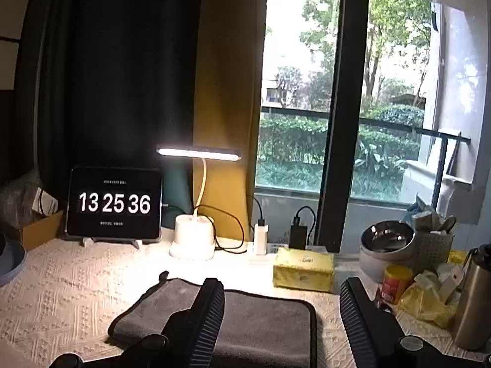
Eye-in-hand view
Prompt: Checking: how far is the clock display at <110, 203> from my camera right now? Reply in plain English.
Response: I'd estimate 68.1 cm.

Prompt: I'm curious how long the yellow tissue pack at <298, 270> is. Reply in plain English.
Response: 11.8 cm, roughly.

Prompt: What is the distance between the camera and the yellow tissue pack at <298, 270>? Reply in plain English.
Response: About 58.9 cm from the camera.

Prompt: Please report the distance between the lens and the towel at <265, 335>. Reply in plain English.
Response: I'd say 43.7 cm.

